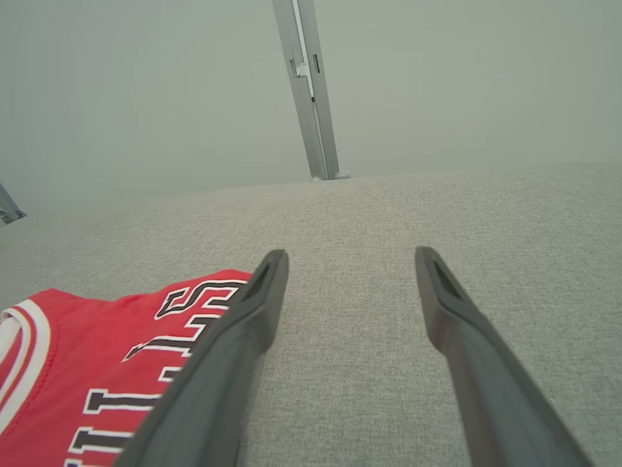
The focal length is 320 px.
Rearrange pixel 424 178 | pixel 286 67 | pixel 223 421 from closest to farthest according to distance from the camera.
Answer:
1. pixel 223 421
2. pixel 424 178
3. pixel 286 67

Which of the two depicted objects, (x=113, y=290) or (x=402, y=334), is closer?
(x=402, y=334)

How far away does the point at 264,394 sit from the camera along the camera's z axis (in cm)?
19.8

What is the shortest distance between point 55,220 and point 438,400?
0.597 m

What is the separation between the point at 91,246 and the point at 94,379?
256 mm

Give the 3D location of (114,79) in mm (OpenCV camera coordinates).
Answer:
(-454, -357, 767)

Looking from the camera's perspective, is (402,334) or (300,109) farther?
(300,109)

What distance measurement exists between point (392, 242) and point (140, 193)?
86.2 cm

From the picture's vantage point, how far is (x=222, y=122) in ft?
2.541

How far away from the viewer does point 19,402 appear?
20.3cm

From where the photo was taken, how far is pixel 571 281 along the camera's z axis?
0.701 ft

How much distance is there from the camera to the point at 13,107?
0.868 meters

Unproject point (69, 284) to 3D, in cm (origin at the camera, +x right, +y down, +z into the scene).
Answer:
(-24.4, 5.2, 34.0)

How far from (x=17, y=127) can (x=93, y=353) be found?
1.010 m

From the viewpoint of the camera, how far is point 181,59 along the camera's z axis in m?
0.711

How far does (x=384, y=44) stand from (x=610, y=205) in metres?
0.506

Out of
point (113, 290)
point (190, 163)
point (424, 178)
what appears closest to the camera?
point (113, 290)

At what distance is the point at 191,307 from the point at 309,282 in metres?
0.092

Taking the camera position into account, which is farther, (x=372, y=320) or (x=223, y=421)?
(x=372, y=320)

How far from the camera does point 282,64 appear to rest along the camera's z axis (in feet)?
2.214

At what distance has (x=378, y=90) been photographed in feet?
2.192

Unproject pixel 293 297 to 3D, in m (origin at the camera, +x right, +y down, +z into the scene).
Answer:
(-0.013, 0.051, 0.256)

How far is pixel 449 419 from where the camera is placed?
0.536 ft
